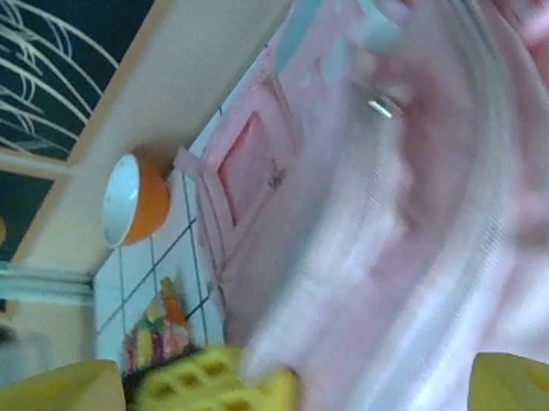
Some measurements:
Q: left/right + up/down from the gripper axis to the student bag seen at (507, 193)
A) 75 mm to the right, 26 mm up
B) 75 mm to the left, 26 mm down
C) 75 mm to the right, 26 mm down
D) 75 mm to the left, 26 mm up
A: C)
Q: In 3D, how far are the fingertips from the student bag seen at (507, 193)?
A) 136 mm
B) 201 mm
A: A)
